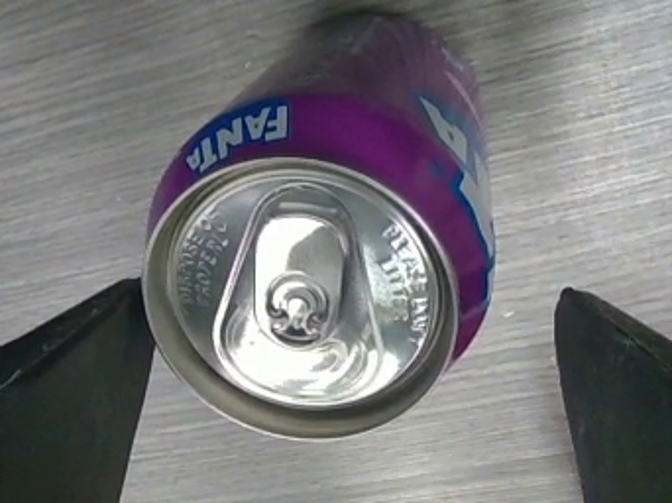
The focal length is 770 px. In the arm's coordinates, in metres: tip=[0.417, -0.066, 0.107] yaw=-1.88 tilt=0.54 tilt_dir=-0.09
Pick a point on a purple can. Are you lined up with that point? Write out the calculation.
Purple can: at (323, 246)
Where the gripper would land: (353, 297)
Offset right in the picture ≈ -0.001 m
Offset up in the picture ≈ 0.020 m
Picture right, in the arm's axes = (cos(yaw), sin(yaw)) = (cos(-1.88), sin(-1.88)) = (-0.304, -0.953)
Picture up, in the arm's axes = (-sin(yaw), cos(yaw)) = (0.953, -0.304)
Move = offset right * picture right + offset up * picture up = -0.001 * (-0.304, -0.953) + 0.020 * (0.953, -0.304) = (0.019, -0.005) m
Target = tip + move = (0.417, -0.066) + (0.019, -0.005) = (0.436, -0.071) m
Length of the move = sqrt(0.019^2 + (-0.005)^2) = 0.01965 m
Lined up (within 0.02 m)? 0.01965 < 0.02, so yes
